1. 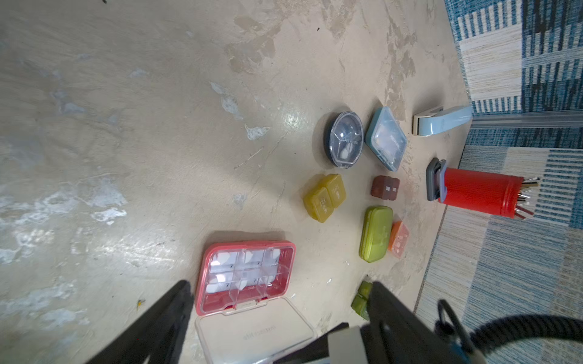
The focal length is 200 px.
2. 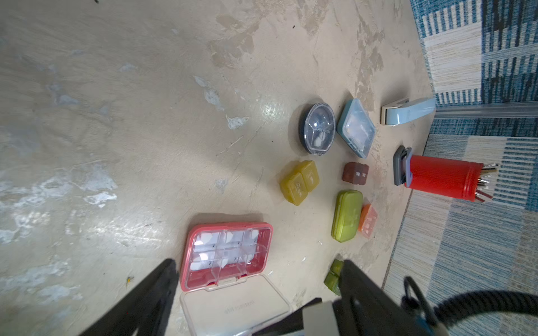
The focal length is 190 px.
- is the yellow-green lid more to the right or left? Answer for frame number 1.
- Right
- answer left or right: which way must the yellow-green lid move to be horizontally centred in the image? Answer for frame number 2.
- Left
